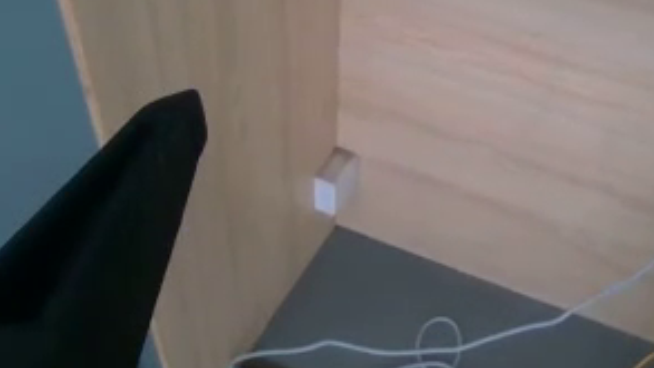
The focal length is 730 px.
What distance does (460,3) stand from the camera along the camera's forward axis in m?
0.946

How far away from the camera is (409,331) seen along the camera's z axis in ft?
4.185

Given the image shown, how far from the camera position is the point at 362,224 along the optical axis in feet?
4.506

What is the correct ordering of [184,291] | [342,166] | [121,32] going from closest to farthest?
1. [121,32]
2. [184,291]
3. [342,166]

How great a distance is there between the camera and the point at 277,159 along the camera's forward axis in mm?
1064

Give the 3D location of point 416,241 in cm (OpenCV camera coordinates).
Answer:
(16.7, 10.5, 133.9)

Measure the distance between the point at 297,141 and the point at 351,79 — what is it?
5.04 inches

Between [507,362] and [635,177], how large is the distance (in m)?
0.397

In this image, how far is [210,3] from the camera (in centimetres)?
76.0

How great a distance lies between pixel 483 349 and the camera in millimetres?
1236

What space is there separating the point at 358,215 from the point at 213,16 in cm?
65.6

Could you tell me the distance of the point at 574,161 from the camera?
1.036 m

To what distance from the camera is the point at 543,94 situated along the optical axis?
984 mm

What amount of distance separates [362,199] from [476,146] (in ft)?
0.936

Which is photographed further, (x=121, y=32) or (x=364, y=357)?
(x=364, y=357)

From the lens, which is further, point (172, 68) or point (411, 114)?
point (411, 114)

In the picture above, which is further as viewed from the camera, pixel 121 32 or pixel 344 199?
pixel 344 199

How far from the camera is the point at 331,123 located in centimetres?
119.1

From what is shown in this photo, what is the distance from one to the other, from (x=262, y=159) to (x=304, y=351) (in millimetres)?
409

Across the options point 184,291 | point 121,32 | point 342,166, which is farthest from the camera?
point 342,166

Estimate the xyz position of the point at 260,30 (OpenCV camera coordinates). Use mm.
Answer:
(-74, -179, 870)

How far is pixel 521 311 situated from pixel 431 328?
15.9 centimetres

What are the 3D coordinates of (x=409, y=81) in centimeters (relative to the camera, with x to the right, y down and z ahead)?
(12.5, -15.1, 107.6)
